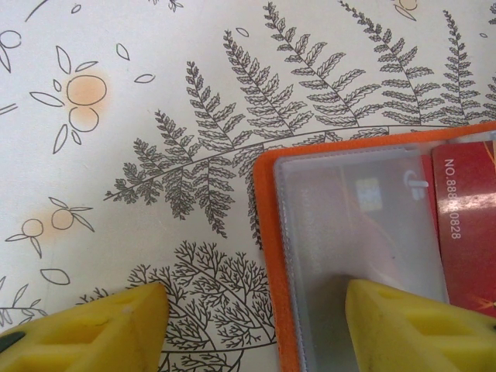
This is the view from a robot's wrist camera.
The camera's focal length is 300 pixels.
If you had to nudge the red chip card at (463,166) out of the gripper's reach, which direction, right or left, in the camera frame would you nudge it?
Right.
Sharing only one half of the picture, right or left, which half would mostly show the red chip card at (463,166)?
Right.
